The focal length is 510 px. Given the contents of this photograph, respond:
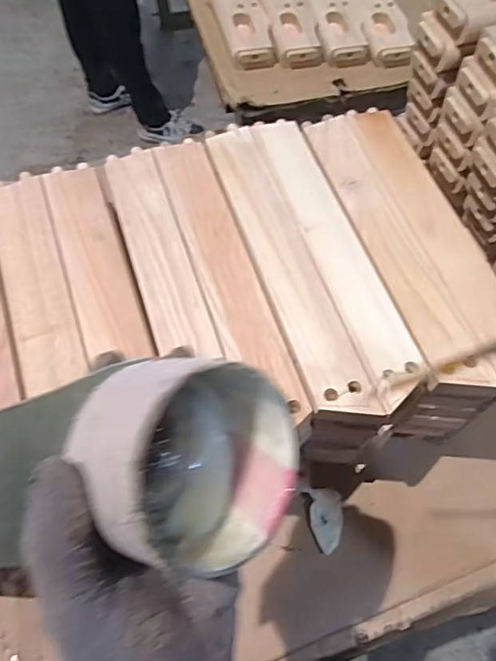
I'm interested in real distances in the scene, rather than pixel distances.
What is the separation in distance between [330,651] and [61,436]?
380 mm

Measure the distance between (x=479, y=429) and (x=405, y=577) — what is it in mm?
175

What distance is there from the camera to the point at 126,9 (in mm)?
1503

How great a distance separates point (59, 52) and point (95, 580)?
7.211 feet

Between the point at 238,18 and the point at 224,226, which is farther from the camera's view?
the point at 238,18

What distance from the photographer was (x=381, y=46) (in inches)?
30.91

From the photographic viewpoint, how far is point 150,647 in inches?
7.53

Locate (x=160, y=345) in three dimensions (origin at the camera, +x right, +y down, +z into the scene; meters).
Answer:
(-0.062, 0.011, 0.378)

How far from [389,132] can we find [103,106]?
5.378ft

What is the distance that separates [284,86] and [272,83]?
1.8 centimetres

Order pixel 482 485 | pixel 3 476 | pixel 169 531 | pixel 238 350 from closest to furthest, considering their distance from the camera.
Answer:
pixel 3 476 → pixel 169 531 → pixel 238 350 → pixel 482 485

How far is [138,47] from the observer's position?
5.174ft

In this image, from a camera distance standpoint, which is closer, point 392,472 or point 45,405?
point 45,405

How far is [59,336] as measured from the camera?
38.3 centimetres

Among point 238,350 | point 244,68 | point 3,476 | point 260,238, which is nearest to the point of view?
point 3,476

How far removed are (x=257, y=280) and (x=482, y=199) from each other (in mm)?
275

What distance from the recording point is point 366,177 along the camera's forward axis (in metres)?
0.445

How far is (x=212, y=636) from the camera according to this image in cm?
21.6

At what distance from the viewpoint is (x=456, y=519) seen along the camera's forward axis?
0.492m

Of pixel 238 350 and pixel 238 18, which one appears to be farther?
pixel 238 18

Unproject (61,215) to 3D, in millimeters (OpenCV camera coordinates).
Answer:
(-148, -92, 431)

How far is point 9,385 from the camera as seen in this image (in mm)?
365

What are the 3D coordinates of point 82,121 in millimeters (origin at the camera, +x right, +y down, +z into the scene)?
(-559, -716, 1840)
